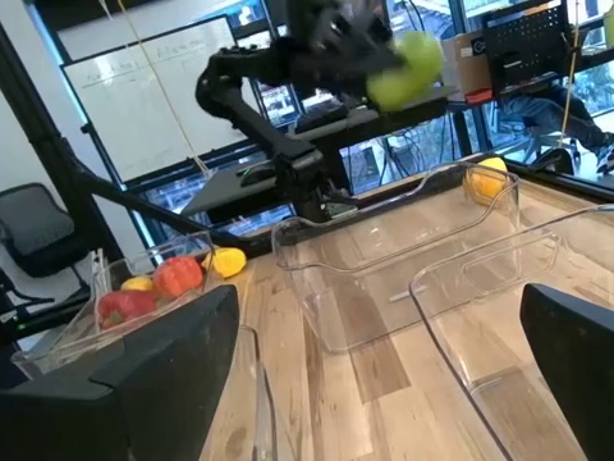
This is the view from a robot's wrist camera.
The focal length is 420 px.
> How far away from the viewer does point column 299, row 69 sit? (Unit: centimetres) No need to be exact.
Its depth is about 58 centimetres.
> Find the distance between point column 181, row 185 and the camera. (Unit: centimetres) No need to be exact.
Approximately 362 centimetres.
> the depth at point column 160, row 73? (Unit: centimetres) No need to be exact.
Its depth is about 336 centimetres.
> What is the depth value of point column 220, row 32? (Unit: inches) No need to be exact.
Roughly 130 inches from the viewpoint.
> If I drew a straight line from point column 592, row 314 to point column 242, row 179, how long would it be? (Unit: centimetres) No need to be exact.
I get 114 centimetres.
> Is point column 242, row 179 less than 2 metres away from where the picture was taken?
Yes.
